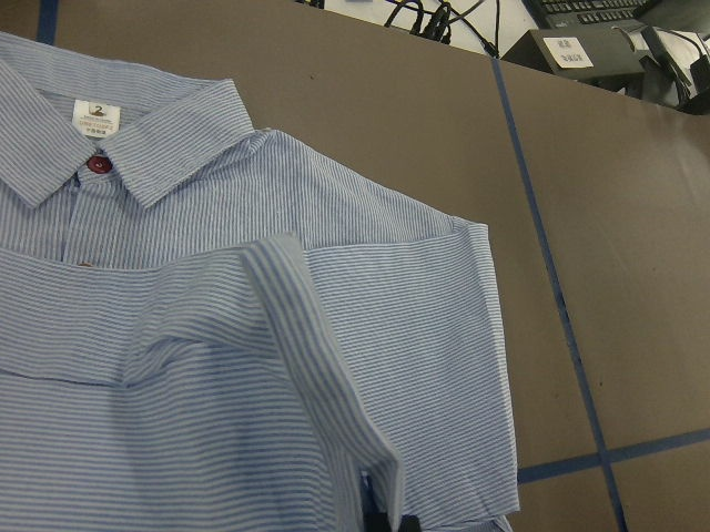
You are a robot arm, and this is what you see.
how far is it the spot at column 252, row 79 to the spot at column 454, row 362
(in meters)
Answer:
I get 0.257 meters.
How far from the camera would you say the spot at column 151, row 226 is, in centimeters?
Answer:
Around 30.7 centimeters.
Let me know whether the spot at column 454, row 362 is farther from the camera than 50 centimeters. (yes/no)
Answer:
no
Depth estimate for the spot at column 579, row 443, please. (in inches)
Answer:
Its depth is about 15.8 inches.
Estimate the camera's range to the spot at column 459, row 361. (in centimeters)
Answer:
Depth: 36.2 centimeters.
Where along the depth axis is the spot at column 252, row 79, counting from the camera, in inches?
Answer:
Around 15.3 inches.
